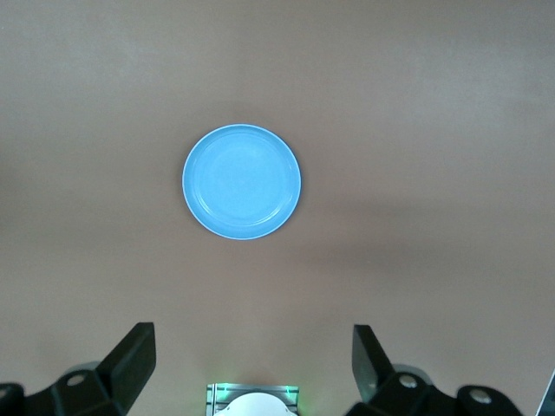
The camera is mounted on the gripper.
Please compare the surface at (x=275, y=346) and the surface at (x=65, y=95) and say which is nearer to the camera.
It's the surface at (x=65, y=95).
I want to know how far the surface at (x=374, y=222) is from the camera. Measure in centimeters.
That's 62.3 cm.
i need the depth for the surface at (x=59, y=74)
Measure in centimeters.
That's 52.9 cm.
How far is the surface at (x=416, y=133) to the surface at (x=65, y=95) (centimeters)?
Roughly 59.0 cm.
